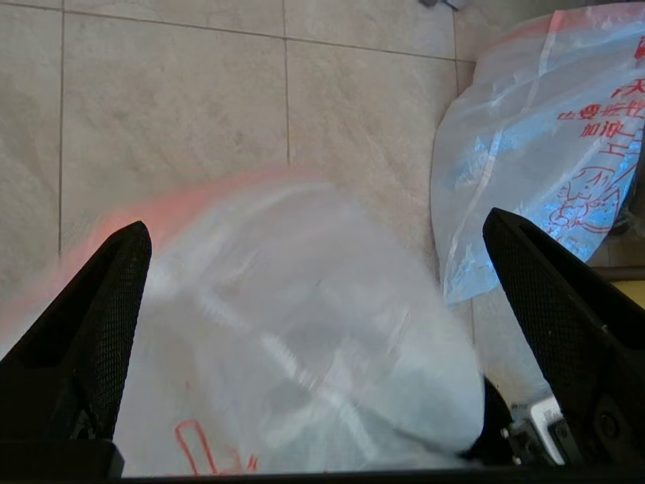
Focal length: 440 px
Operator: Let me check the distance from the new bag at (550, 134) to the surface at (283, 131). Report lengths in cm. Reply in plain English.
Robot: Somewhere around 36.4 centimetres.
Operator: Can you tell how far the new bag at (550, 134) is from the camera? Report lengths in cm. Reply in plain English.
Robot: It's roughly 61.3 centimetres from the lens.
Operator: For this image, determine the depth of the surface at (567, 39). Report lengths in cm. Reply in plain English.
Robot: Estimated at 55.9 centimetres.
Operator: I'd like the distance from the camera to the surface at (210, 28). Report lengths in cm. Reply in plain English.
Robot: Around 63.2 centimetres.
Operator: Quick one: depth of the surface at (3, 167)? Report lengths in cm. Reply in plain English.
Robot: I'd estimate 50.9 centimetres.
